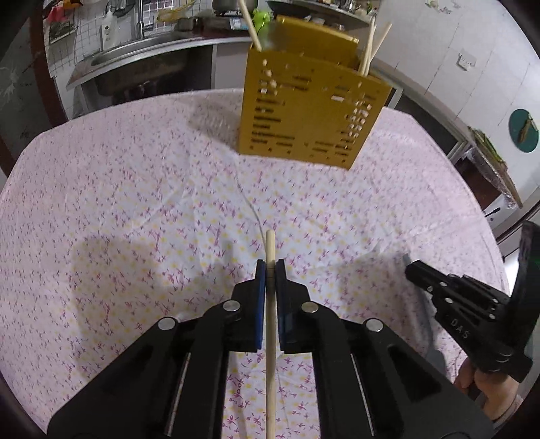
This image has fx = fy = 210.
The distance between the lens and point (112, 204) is 17.5 centimeters.
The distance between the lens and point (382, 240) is 20.9 centimeters.
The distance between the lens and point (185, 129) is 25.1 centimeters.
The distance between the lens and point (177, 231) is 17.5 centimeters.
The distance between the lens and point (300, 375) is 12.7 centimeters.
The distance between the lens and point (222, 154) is 23.6 centimeters.
